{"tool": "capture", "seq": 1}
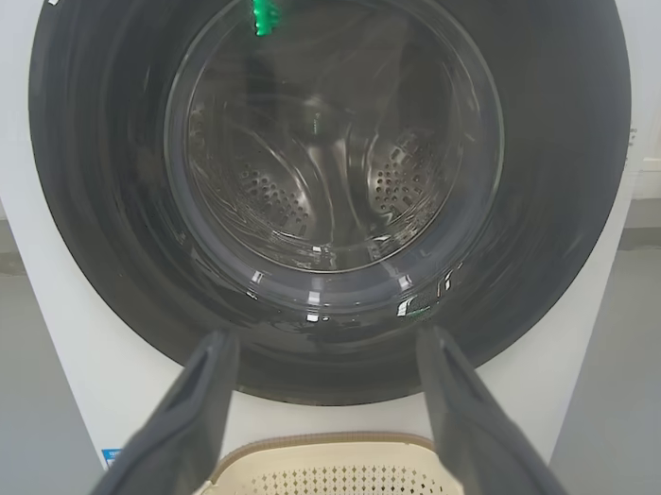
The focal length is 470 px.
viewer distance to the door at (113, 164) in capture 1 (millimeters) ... 380
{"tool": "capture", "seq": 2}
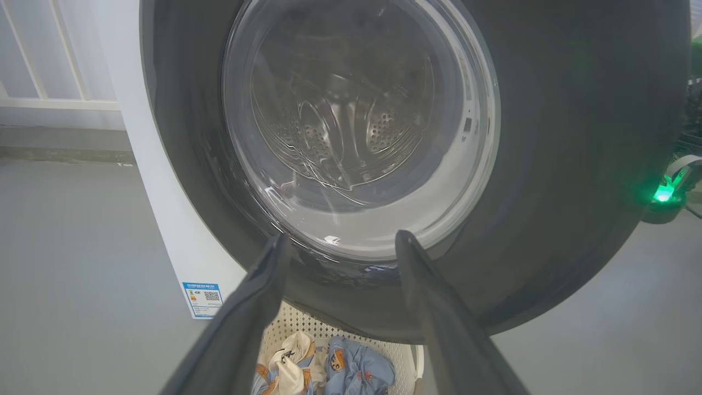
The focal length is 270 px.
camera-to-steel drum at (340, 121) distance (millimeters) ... 410
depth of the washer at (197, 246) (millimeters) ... 450
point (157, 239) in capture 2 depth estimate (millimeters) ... 742
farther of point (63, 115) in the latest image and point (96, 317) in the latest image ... point (63, 115) in the latest image
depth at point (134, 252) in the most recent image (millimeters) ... 704
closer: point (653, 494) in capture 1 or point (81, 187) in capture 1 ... point (81, 187) in capture 1
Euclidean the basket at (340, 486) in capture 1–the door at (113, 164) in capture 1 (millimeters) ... 440
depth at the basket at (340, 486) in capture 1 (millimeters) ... 555
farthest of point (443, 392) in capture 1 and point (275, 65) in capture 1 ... point (275, 65) in capture 1
